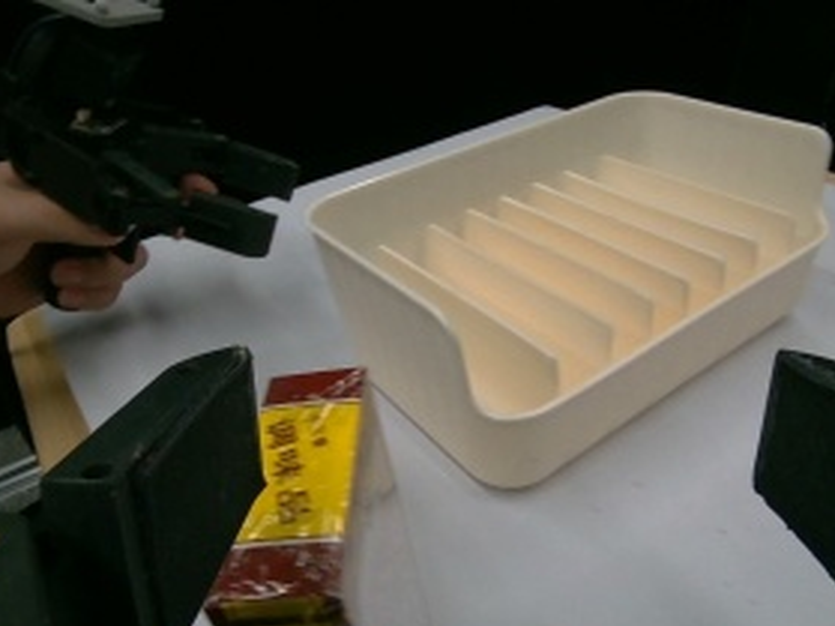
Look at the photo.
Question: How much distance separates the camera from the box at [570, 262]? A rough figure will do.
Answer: 0.29 meters

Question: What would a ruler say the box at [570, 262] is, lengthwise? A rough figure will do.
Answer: 0.24 meters

